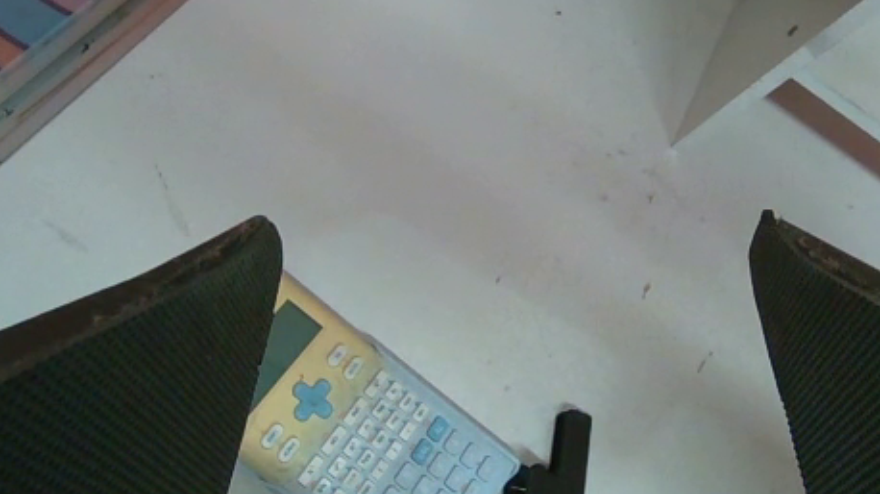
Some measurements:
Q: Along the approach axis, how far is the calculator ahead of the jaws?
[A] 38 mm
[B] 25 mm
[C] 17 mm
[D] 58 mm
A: [A] 38 mm
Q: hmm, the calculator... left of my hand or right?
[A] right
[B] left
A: [B] left
